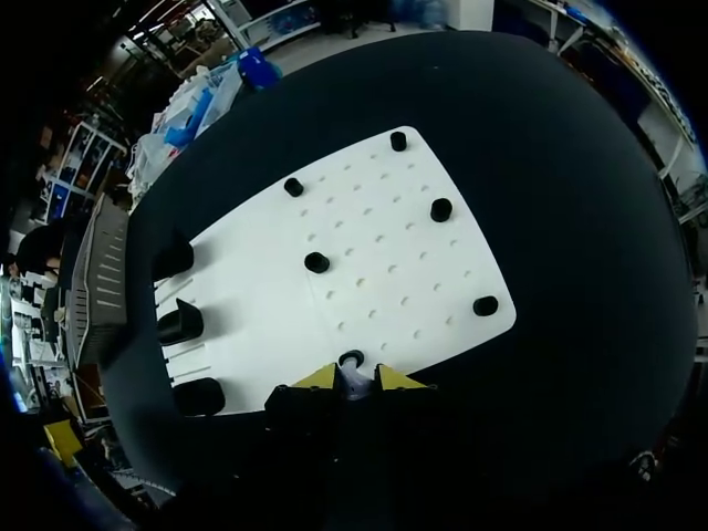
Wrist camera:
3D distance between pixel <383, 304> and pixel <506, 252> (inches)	3.4
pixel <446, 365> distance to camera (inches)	4.9
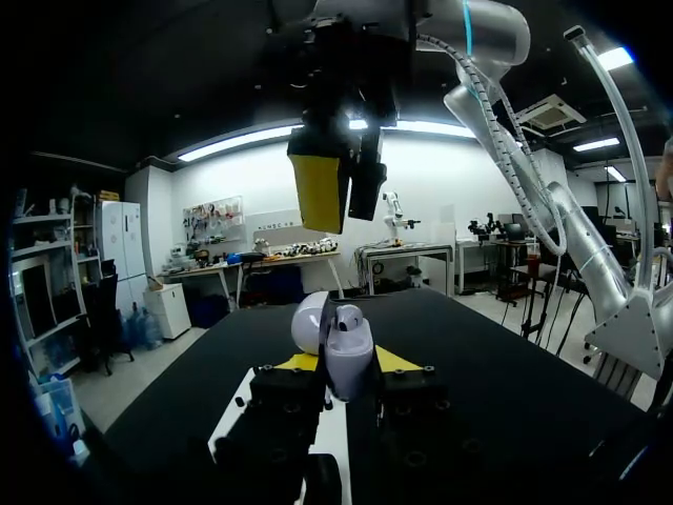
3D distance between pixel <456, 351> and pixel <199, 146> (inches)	142.7
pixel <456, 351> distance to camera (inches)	13.1
